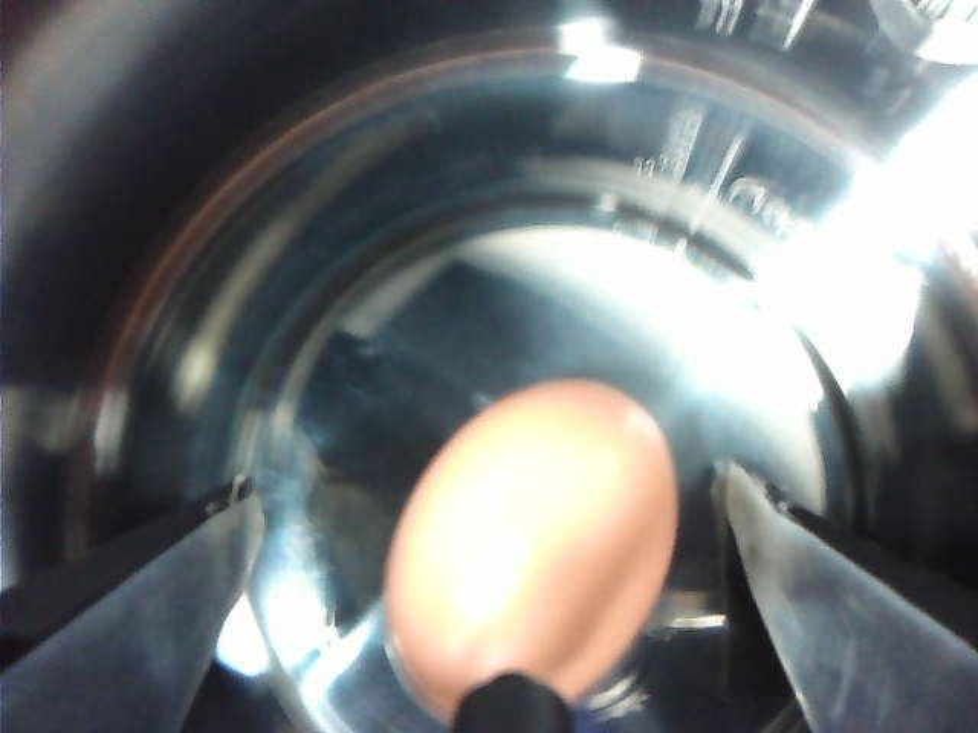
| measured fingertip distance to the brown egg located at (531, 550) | 3.7 cm. |
